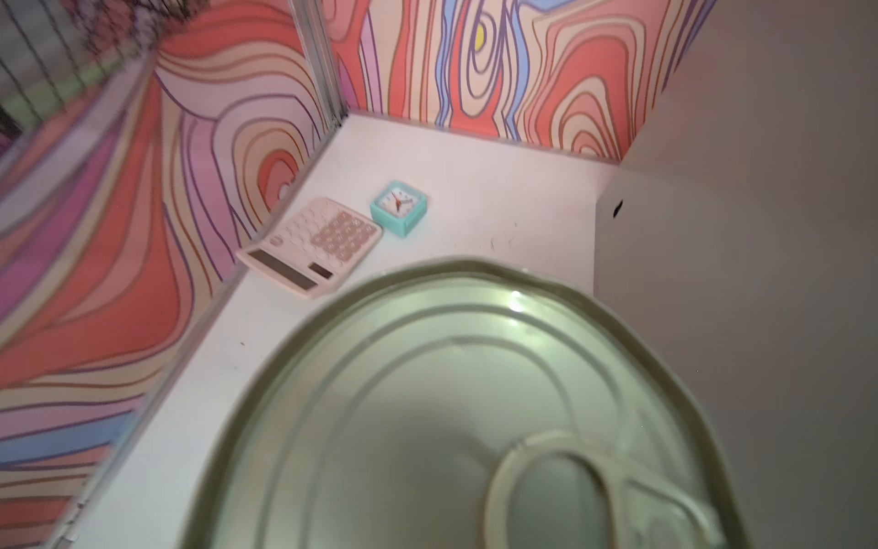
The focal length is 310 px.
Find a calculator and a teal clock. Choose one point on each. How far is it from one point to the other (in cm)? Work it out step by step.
Calculator: at (309, 254), depth ≈ 39.3 cm
Teal clock: at (398, 208), depth ≈ 43.3 cm
Difference across the image ≈ 12.4 cm
Depth difference = 43.3 − 39.3 = 4.0 cm
Straight-line distance = √(difference across the image² + depth difference²) = √(12.4² + 4.0²) = 13.0 cm
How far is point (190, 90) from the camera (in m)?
0.355
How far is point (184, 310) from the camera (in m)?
0.408
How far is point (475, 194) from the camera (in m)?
0.482
